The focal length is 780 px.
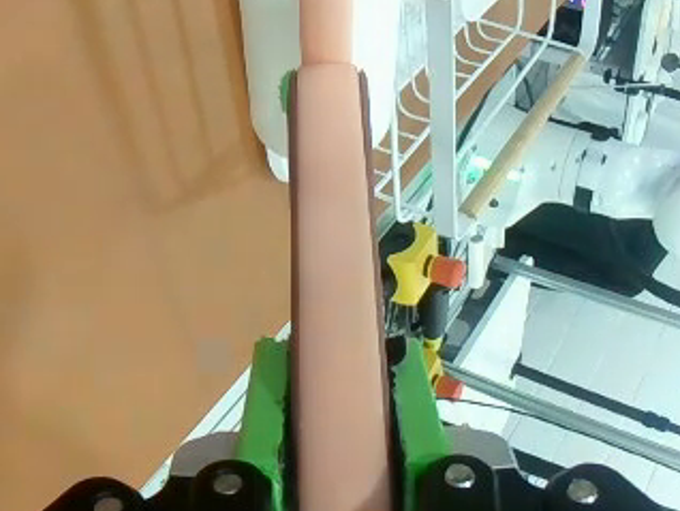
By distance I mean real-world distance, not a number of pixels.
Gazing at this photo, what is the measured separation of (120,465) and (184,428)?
6.5 cm

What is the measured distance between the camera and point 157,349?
49.3 centimetres

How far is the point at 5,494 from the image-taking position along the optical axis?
0.411 meters

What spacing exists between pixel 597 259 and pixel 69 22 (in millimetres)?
2563

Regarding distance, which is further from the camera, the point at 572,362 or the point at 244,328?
the point at 572,362

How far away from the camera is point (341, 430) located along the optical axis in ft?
0.399

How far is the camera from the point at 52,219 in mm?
380

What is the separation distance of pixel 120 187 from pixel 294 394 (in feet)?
1.040

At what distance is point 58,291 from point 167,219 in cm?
8.7

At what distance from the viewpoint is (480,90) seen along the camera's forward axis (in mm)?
826

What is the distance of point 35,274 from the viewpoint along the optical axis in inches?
15.08

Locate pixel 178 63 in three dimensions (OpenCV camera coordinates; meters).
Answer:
(-0.091, -0.107, 0.421)

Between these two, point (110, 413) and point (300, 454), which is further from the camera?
point (110, 413)

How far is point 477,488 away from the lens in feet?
0.340

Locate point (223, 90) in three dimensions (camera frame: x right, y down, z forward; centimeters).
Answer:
(-7.1, -10.0, 46.3)

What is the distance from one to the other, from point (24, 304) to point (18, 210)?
54 millimetres

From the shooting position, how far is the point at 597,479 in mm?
106

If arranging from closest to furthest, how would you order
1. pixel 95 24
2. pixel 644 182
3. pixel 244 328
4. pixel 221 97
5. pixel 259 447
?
pixel 259 447, pixel 95 24, pixel 221 97, pixel 244 328, pixel 644 182

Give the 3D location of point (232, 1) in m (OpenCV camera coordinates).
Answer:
(-0.065, -0.151, 0.442)

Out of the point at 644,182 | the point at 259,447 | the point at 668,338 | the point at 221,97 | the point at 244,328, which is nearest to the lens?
the point at 259,447

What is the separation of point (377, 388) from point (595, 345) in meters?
3.623

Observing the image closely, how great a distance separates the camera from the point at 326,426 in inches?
4.80

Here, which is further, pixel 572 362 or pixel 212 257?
pixel 572 362
